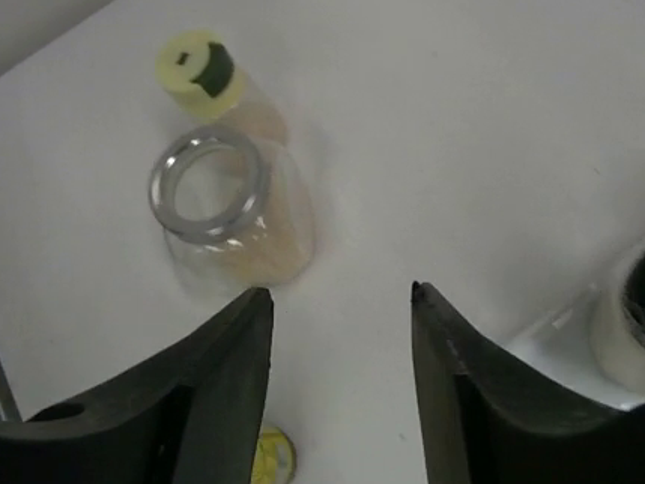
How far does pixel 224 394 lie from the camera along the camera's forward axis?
9.6 centimetres

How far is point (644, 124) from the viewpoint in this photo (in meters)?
0.387

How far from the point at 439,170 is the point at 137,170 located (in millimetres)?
238

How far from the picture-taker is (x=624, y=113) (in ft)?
1.289

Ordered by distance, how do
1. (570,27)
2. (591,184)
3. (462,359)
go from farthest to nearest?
(570,27) → (591,184) → (462,359)

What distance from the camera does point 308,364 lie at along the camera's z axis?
1.284 feet

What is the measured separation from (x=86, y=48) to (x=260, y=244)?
308 millimetres

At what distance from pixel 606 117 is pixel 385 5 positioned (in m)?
0.197

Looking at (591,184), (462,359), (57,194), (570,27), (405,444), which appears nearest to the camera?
(462,359)

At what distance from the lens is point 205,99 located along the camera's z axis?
0.372 meters

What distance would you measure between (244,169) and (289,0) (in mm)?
233

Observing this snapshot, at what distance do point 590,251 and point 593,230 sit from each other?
0.015 m

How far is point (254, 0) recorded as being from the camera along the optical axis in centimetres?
51.1

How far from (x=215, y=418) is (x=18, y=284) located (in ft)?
1.437

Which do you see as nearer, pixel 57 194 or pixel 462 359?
pixel 462 359

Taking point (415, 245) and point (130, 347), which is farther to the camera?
point (130, 347)

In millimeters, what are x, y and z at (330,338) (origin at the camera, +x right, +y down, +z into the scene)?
(5, 63, 394)

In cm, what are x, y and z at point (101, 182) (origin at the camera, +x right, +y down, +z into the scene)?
(-17.6, -4.8, 48.4)

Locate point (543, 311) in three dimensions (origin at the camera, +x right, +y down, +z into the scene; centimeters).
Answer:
(13.8, 4.4, 36.4)

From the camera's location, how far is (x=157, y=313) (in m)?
0.432

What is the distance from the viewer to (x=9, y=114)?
0.534 metres

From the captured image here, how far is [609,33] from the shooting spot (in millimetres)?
416

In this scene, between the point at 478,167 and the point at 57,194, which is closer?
the point at 478,167
